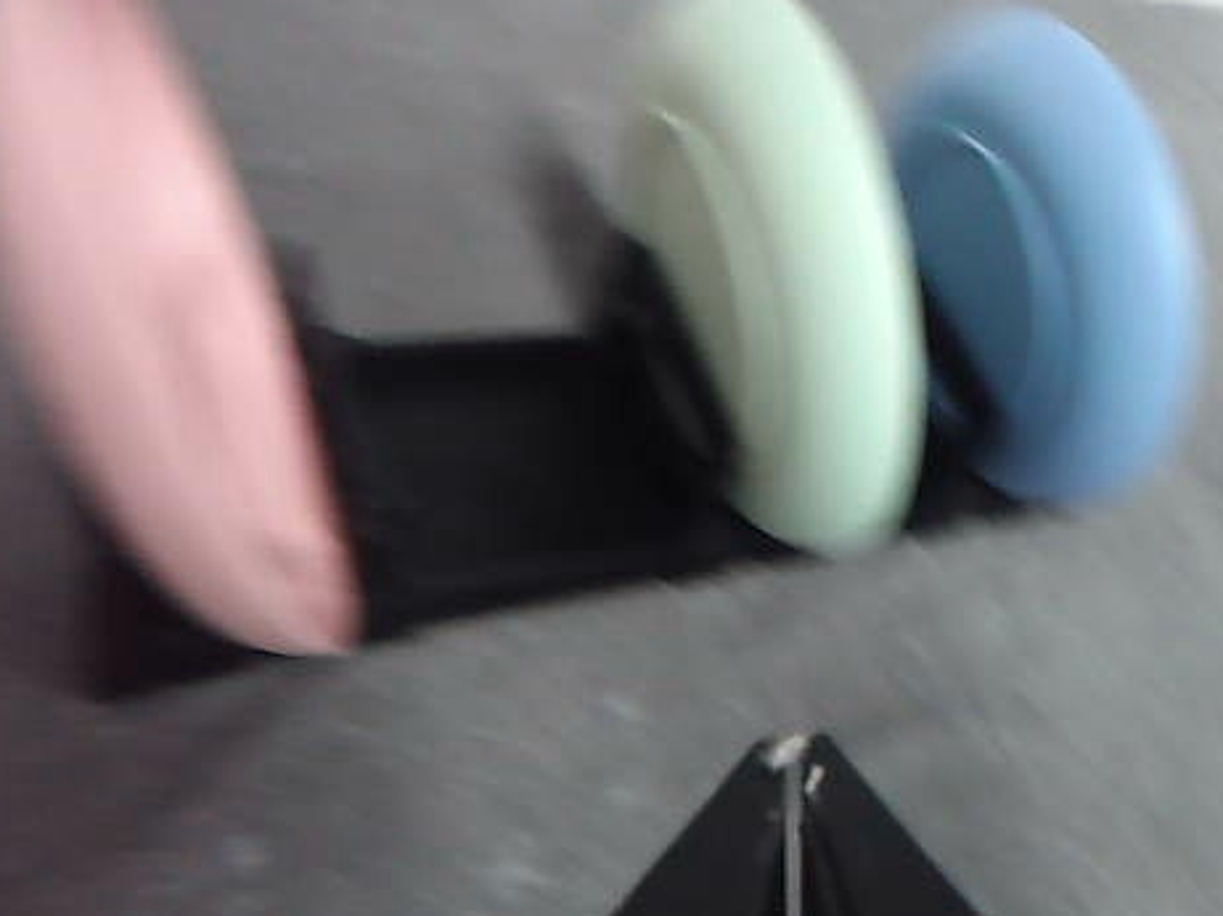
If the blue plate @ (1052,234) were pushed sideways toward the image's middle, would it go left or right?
Left
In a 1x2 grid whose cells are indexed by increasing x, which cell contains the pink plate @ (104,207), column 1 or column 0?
Column 0
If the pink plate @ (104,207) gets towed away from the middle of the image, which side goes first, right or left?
Left
